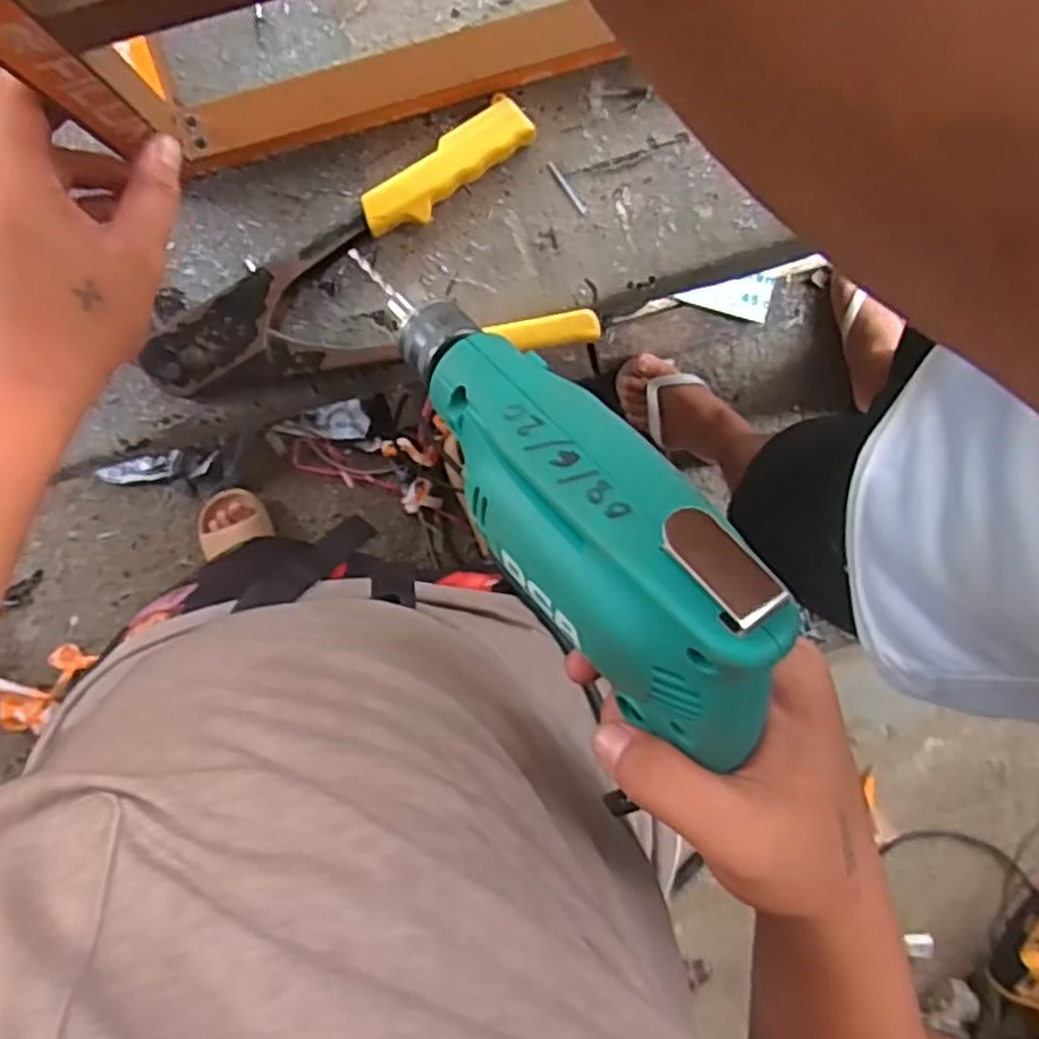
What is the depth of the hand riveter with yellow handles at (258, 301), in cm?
42.2
